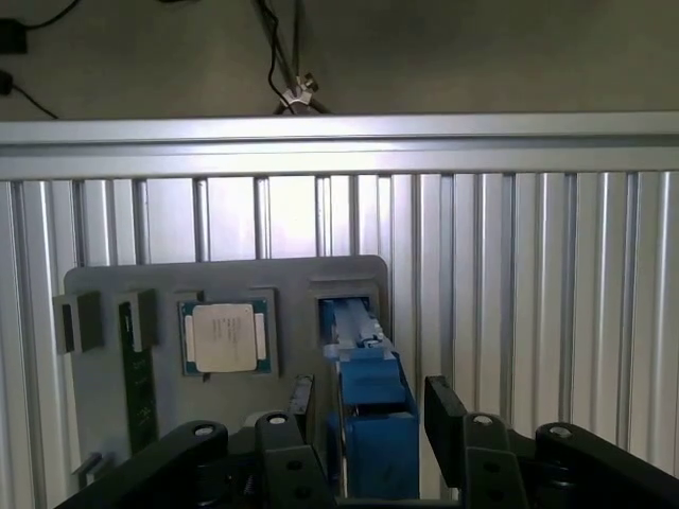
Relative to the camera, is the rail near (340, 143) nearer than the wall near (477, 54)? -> yes
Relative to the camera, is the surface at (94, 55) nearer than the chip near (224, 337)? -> no
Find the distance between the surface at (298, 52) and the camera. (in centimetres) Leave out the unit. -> 105.8
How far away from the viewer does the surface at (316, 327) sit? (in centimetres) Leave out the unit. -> 24.8
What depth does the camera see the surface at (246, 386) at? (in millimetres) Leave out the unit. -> 270
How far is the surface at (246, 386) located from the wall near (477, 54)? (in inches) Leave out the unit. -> 42.5
